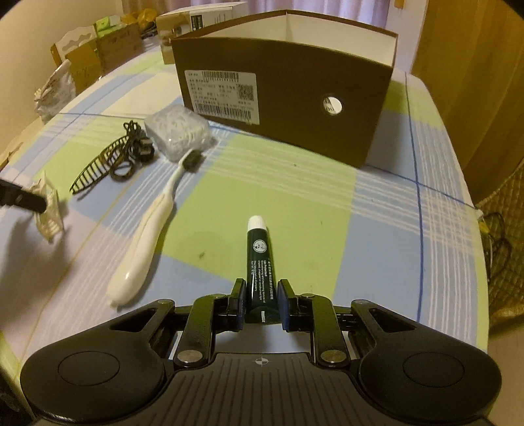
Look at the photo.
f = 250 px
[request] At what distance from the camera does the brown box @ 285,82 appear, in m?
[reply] 0.209 meters
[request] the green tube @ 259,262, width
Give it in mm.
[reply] 16 millimeters
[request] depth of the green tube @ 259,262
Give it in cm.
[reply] 15.2 centimeters
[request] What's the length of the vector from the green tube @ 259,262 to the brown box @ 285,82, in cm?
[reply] 17.4 centimeters
